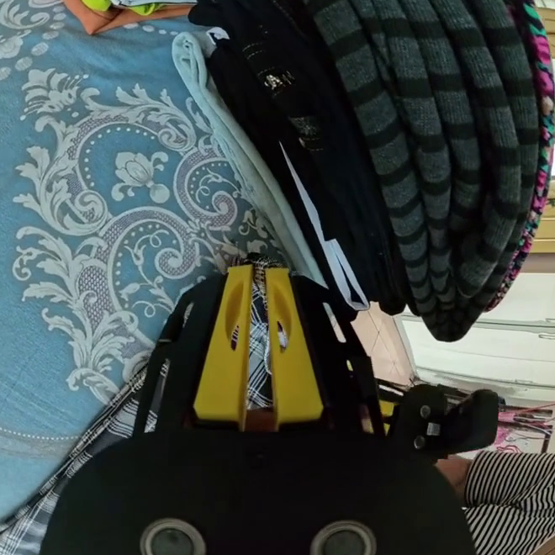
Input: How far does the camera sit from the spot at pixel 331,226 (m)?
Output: It's roughly 0.193 metres from the lens.
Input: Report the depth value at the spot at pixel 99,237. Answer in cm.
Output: It's 15.0 centimetres away.
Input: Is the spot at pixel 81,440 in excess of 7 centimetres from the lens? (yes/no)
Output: yes
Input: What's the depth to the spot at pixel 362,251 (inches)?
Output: 8.3 inches.
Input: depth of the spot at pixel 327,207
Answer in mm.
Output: Estimated at 186 millimetres.
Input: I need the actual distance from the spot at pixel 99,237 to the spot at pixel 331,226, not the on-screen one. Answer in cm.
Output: The distance is about 18.9 centimetres.
